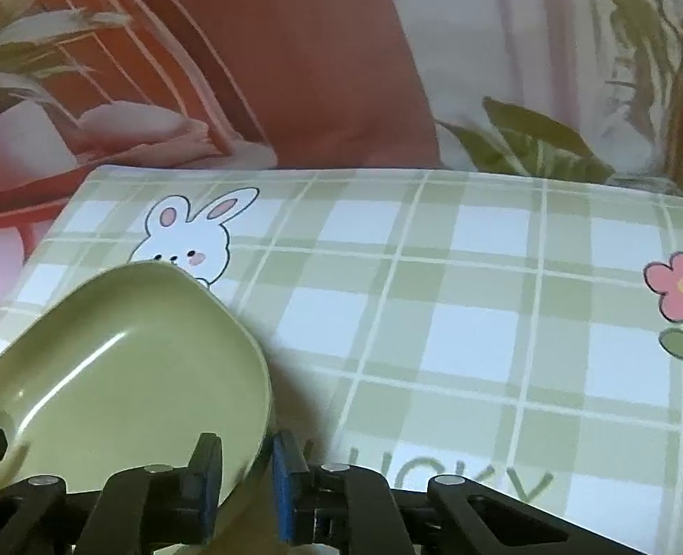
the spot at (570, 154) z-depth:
28 centimeters.
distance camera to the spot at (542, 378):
19 centimeters.
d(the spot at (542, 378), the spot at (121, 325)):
17 centimeters.
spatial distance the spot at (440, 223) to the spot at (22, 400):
21 centimeters.
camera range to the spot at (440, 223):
25 centimeters.
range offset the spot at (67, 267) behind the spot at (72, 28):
4 centimeters.
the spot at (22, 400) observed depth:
20 centimeters.
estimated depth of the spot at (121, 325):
21 centimeters.
